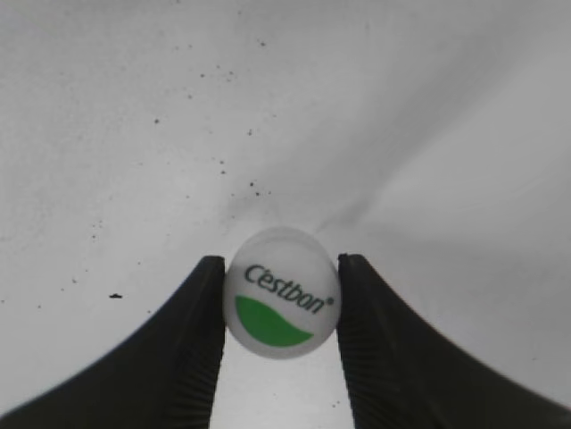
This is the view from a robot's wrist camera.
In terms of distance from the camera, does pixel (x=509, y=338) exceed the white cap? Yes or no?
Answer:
Yes.
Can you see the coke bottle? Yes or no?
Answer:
No.
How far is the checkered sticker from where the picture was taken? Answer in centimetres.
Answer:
Not in view.
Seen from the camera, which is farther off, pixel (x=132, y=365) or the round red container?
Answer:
No round red container in view.
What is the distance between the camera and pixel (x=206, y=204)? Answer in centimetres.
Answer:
Approximately 14.0cm.
